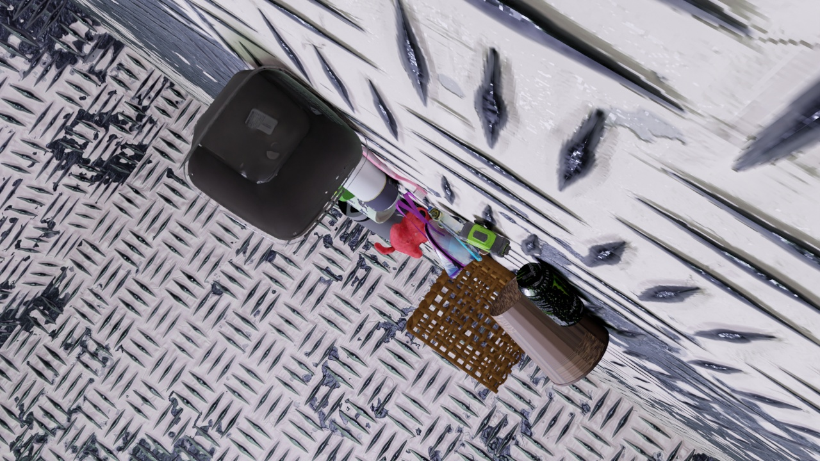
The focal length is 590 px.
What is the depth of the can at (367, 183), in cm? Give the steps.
Edge pixels: (352, 171), (394, 204)
True size across the line of sight ≈ 9.3 cm
Size in the image = √((394 - 352)² + (204 - 171)²) = 53 px
Distance from the camera = focal length · true size / size in the image = 590 · 9.3 / 53 = 103.5 cm
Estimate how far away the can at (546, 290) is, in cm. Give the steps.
Edge pixels: (521, 266), (580, 320)
True size across the line of sight ≈ 11.6 cm
Size in the image = √((580 - 521)² + (320 - 266)²) = 80 px
Distance from the camera = focal length · true size / size in the image = 590 · 11.6 / 80 = 85.5 cm
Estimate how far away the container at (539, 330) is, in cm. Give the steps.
Edge pixels: (500, 290), (594, 367)
True size across the line of sight ≈ 21.0 cm
Size in the image = √((594 - 500)² + (367 - 290)²) = 122 px
Distance from the camera = focal length · true size / size in the image = 590 · 21.0 / 122 = 101.6 cm
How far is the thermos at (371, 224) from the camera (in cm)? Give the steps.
Edge pixels: (337, 203), (390, 237)
True size across the line of sight ≈ 14.4 cm
Size in the image = √((390 - 337)² + (237 - 203)²) = 63 px
Distance from the camera = focal length · true size / size in the image = 590 · 14.4 / 63 = 134.9 cm
